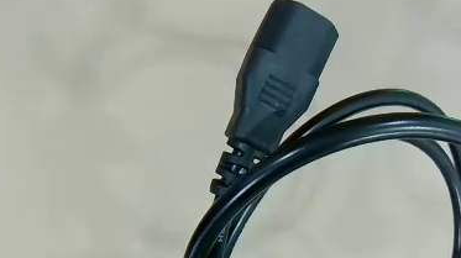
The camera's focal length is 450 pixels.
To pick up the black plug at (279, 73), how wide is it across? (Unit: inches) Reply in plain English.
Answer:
For the black plug at (279, 73), the width is 0.8 inches.
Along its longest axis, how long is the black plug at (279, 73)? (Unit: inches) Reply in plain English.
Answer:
In real life, the black plug at (279, 73) is about 2.1 inches long.
